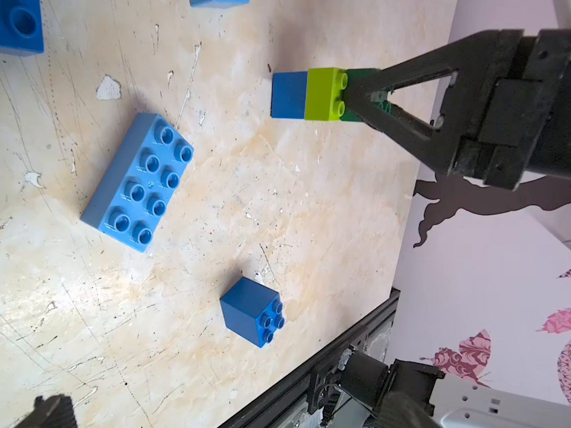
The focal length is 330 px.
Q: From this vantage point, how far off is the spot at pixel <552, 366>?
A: 27.3 in
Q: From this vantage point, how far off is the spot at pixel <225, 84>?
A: 8.8 in
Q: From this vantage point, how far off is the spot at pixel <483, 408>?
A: 15.8 in
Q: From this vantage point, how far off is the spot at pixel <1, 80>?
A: 4.6 in
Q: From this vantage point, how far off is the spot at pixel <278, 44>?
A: 10.5 in
